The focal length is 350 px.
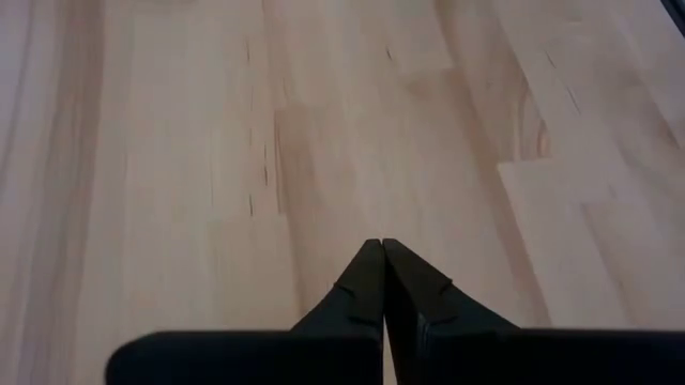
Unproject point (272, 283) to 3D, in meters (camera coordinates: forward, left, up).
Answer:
(0.192, 0.040, -0.049)

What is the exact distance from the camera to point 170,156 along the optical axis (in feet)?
0.70

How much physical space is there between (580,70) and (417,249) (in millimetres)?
197

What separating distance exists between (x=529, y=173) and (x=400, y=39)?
0.14m

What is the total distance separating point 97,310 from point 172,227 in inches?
2.19

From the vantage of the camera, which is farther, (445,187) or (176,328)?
(445,187)

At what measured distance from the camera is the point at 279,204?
0.683 feet

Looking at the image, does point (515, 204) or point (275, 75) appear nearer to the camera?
point (515, 204)

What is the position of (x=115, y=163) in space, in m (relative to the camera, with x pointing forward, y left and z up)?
(0.210, 0.141, 0.020)

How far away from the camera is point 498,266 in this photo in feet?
0.67

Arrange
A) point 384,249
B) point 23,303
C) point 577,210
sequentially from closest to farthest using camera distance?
point 384,249, point 23,303, point 577,210

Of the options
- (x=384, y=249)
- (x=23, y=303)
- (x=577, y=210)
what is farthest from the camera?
(x=577, y=210)

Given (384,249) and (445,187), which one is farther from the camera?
(445,187)

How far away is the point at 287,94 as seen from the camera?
0.24 m

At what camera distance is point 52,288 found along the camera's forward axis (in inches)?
7.20

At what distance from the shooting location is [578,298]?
20.0 centimetres

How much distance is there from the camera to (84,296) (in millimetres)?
183

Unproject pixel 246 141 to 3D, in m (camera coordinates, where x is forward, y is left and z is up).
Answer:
(0.222, 0.063, 0.035)

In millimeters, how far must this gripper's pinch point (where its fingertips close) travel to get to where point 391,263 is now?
24

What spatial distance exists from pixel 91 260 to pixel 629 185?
33.5 centimetres

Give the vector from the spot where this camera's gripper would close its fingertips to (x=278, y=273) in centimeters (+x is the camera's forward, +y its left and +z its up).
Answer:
(8.4, 4.7, -2.4)

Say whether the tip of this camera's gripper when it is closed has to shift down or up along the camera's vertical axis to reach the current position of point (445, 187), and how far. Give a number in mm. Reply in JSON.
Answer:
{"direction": "up", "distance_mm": 24}

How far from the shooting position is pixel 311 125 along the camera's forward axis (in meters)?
0.23

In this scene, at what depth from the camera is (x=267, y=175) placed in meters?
0.21

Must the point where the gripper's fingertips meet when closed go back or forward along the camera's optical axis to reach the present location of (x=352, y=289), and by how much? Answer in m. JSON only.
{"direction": "back", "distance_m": 0.038}

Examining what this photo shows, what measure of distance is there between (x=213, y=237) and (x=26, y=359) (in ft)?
0.34

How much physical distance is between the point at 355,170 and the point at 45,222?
182 millimetres
